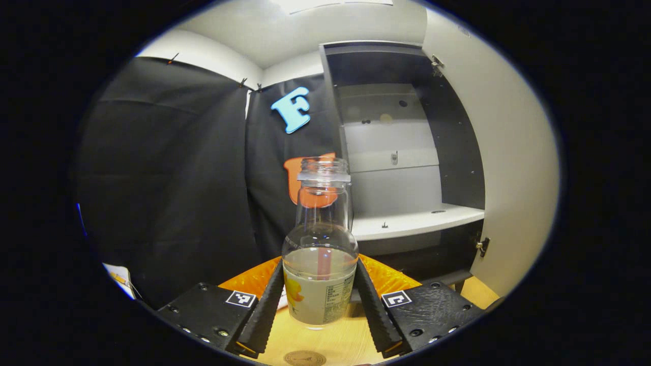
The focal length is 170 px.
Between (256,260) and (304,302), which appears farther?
(256,260)

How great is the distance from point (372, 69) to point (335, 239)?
620mm

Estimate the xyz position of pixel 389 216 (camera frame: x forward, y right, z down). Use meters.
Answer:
(0.428, 0.187, 0.103)

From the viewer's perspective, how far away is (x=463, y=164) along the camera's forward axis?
322mm

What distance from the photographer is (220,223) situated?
2.207ft

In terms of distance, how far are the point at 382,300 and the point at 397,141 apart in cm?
55.6

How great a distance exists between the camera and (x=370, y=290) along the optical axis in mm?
80

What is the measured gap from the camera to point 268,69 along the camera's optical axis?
1384 millimetres

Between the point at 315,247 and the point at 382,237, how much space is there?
0.202 meters

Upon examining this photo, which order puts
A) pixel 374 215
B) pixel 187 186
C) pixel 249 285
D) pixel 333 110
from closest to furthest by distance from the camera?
pixel 249 285 < pixel 333 110 < pixel 374 215 < pixel 187 186

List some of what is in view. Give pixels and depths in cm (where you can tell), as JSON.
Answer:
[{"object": "bottle", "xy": [319, 264], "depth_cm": 9.5}, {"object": "cabinet", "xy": [407, 152], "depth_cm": 50.1}, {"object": "pale wooden worktop", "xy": [351, 338]}, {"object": "small round disc", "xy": [304, 359]}]

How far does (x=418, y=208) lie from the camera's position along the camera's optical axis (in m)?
0.486

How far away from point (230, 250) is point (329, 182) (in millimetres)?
851

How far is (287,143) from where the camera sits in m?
0.851

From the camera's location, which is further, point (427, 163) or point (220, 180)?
point (220, 180)

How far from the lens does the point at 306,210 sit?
111 mm

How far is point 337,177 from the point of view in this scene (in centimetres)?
10.7

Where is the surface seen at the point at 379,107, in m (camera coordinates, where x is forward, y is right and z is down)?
(0.535, 0.211, -0.337)
